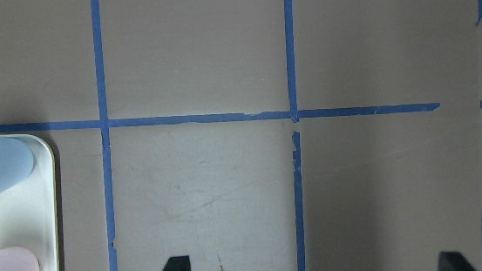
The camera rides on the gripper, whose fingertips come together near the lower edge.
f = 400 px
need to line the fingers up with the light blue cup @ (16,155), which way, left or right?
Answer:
Left
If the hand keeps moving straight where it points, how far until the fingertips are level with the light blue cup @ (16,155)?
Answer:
30.5 centimetres
